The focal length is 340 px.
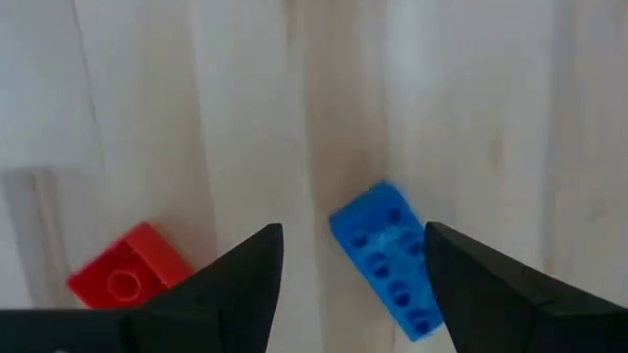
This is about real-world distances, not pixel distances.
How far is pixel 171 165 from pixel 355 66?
0.09 meters

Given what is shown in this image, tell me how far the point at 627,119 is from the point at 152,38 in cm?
21.0

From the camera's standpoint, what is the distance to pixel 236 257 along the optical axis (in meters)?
0.08

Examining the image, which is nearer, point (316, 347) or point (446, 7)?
point (446, 7)

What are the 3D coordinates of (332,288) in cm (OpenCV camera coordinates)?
(0.9, 5.3, 16.1)

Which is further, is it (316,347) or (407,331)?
(316,347)

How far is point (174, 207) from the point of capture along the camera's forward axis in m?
0.15

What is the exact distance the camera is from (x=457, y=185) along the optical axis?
0.504ft

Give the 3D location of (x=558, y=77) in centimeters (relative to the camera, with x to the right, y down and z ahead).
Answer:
(10.8, -4.4, 14.6)

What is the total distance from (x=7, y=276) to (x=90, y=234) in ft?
0.14

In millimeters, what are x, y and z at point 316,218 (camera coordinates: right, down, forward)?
(1, 19, 155)

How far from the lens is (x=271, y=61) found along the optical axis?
0.463 ft

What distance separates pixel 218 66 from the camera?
0.463ft

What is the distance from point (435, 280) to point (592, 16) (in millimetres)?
137

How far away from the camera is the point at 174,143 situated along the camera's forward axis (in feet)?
0.48

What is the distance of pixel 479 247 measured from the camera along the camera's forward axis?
3.34 inches

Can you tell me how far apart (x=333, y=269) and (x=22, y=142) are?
14.4 cm

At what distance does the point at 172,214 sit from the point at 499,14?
16.5 cm

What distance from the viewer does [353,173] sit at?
15.1 centimetres

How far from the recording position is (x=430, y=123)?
0.15 meters
